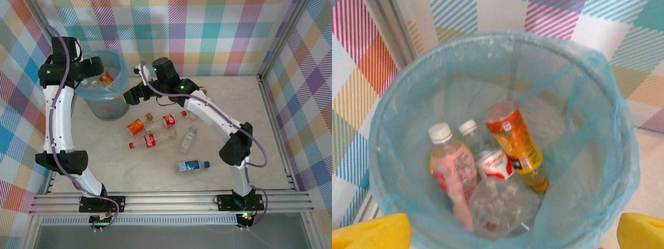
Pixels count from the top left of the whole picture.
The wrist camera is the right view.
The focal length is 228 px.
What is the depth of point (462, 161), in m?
0.34
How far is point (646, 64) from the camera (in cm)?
43.0
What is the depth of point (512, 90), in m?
0.37
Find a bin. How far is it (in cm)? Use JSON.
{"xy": [599, 145], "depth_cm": 27.3}
